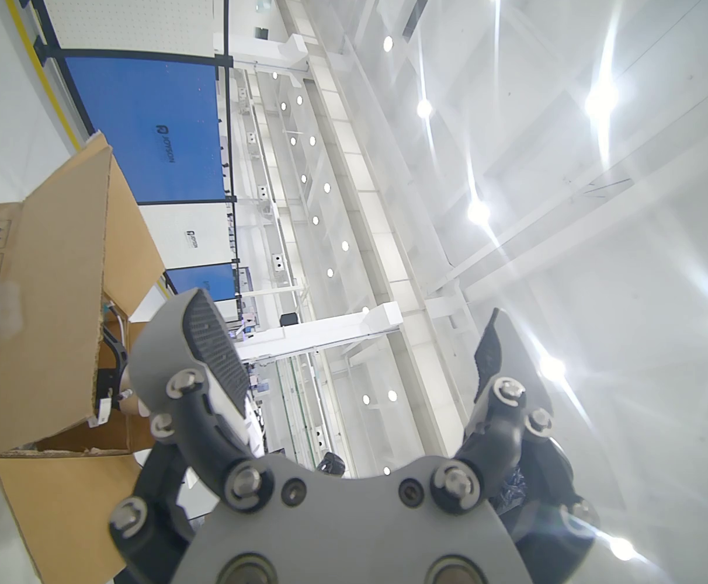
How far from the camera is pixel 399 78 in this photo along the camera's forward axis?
793.0cm

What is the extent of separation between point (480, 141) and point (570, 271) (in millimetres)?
3345

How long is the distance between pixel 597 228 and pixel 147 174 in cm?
605.2

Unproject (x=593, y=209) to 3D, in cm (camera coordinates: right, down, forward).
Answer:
(395.6, -136.8, 442.2)

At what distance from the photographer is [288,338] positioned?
25.162 ft

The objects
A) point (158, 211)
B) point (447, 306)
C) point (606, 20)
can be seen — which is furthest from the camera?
point (447, 306)

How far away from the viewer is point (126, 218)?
0.39 m

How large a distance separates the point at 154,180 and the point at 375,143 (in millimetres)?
7962

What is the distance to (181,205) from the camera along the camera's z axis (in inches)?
113.24

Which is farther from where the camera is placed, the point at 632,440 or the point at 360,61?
the point at 360,61

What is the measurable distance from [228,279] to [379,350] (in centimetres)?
609.9

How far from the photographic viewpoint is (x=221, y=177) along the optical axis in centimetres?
272.5

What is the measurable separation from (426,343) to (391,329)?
111.7cm

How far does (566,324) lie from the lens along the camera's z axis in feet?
16.43

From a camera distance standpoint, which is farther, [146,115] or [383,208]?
[383,208]

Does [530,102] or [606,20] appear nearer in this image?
[606,20]

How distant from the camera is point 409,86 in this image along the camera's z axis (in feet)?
25.03

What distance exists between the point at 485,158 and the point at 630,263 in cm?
345.1

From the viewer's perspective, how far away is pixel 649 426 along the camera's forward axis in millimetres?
3949

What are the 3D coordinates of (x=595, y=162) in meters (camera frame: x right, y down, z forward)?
(3.855, -2.074, 4.230)

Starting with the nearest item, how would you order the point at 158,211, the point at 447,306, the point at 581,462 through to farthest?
the point at 158,211
the point at 581,462
the point at 447,306

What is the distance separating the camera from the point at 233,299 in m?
5.31

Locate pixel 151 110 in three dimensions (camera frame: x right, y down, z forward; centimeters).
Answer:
(-151.1, -135.1, 199.4)
